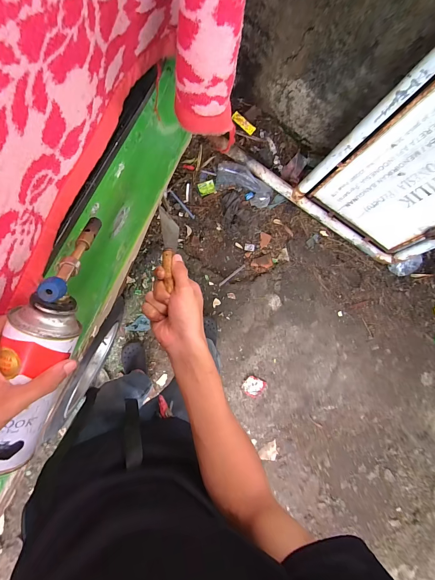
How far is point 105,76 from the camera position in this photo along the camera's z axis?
0.969 ft

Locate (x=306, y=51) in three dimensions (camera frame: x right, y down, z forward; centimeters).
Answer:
(32.6, -86.8, 103.7)

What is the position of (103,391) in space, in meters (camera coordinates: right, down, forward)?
(-0.310, 0.275, 0.774)

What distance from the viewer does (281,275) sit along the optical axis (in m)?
1.391

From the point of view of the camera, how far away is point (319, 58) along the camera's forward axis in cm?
104.1

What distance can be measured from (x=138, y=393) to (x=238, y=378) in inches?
21.10

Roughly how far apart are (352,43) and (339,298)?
1.021 m

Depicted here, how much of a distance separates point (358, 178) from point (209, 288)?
2.599 ft

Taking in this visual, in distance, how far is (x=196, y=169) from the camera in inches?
52.62

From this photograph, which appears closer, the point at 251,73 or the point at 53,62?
the point at 53,62

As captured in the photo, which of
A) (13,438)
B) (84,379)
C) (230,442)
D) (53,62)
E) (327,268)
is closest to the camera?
(53,62)

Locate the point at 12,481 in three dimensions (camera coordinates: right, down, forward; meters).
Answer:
(-0.462, 0.433, 0.642)

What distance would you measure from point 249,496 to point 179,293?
0.267 meters

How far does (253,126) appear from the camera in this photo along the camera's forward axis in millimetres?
1350

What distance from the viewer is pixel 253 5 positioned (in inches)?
38.30

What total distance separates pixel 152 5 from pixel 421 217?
1299 millimetres

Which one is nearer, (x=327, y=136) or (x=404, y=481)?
(x=327, y=136)

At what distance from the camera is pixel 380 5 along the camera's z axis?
827mm

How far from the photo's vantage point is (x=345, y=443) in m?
1.487

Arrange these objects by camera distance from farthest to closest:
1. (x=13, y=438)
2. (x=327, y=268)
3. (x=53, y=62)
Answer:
(x=327, y=268), (x=13, y=438), (x=53, y=62)

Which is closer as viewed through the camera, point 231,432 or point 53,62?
point 53,62

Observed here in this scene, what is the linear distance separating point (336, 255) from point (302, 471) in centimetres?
110.7

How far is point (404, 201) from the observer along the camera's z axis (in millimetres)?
1194
